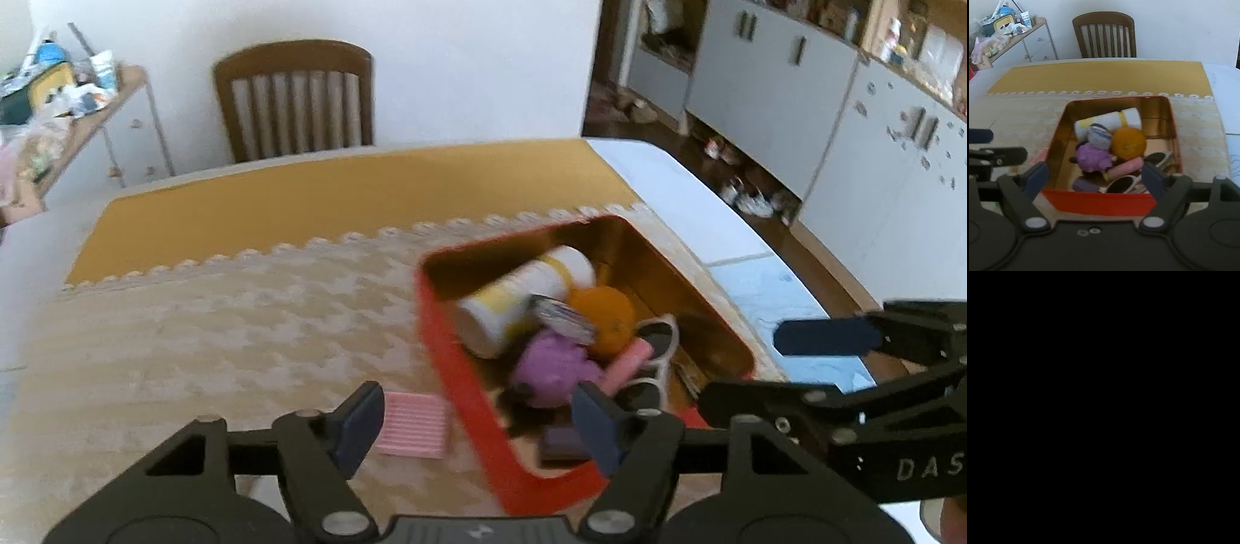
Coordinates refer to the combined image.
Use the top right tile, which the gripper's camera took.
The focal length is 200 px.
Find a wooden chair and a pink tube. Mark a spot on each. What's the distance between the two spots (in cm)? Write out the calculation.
Wooden chair: at (1105, 33), depth ≈ 116.3 cm
Pink tube: at (1125, 168), depth ≈ 26.9 cm
Difference in the image plane ≈ 60.0 cm
Depth difference = 116.3 − 26.9 = 89.4 cm
Distance = √(difference in the image plane² + depth difference²) = √(60.0² + 89.4²) = 107.7 cm
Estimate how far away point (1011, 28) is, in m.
1.065
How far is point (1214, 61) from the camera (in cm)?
110.7
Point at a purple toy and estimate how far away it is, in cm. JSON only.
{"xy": [1093, 157], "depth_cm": 27.4}
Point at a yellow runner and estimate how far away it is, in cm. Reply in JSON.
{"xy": [1100, 77], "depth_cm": 52.5}
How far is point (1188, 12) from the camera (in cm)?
95.3
